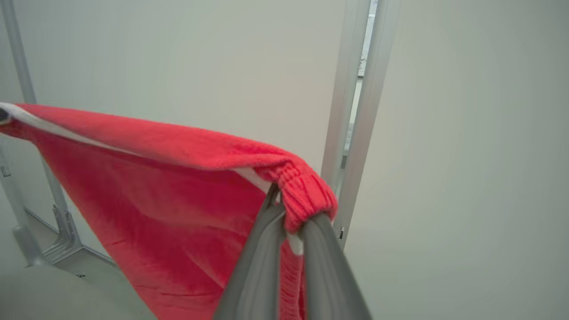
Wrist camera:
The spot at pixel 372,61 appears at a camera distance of 32.3 centimetres.
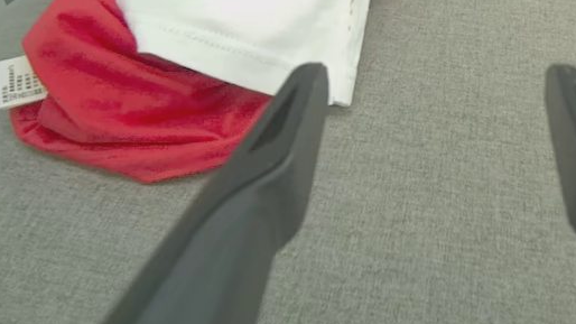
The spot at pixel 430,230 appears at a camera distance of 19.0 centimetres.
